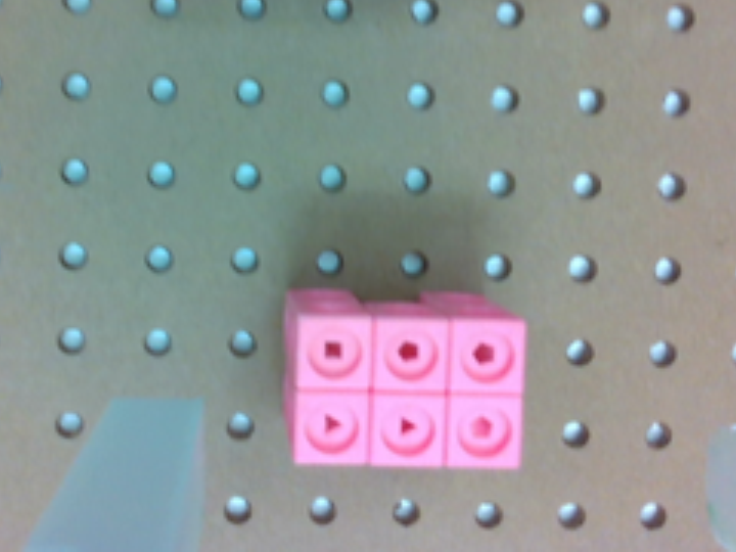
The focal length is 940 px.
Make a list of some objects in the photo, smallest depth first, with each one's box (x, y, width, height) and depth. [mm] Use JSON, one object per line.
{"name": "pink toy block", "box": [285, 288, 86, 105], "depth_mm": 241}
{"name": "pink toy block", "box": [285, 383, 86, 83], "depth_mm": 243}
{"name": "pink toy block", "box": [365, 304, 86, 89], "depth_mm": 244}
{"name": "pink toy block", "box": [371, 393, 77, 73], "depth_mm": 244}
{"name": "pink toy block", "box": [423, 291, 104, 105], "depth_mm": 245}
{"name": "pink toy block", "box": [445, 396, 76, 73], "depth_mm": 248}

